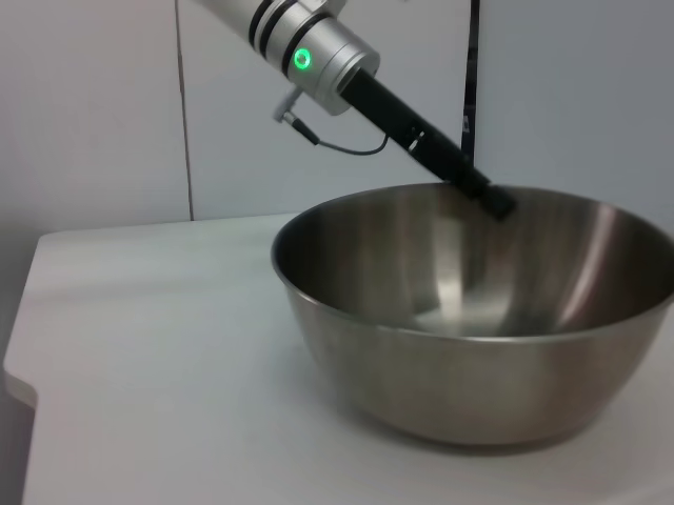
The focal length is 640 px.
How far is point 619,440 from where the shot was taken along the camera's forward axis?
0.423 meters

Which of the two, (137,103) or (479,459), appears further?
(137,103)

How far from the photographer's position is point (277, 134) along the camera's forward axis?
0.882m

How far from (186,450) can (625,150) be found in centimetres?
55.6

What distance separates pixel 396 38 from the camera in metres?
0.890

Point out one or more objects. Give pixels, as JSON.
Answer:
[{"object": "bowl", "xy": [474, 317]}]

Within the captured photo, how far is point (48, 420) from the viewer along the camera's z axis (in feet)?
1.455

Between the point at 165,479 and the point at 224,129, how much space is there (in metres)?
0.565

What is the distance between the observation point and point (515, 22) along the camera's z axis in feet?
2.774

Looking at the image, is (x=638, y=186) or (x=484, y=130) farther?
(x=484, y=130)

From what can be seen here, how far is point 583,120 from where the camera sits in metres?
0.753

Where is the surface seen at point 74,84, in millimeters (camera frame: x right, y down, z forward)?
(-331, -208, 791)

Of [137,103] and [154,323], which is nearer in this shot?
[154,323]

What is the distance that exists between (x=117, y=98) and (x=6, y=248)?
240 millimetres

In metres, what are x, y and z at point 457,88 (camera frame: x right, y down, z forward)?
(0.166, -0.242, 0.938)

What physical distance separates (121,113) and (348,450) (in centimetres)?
58.1

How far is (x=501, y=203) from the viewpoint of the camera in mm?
516

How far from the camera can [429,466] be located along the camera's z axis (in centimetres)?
40.0
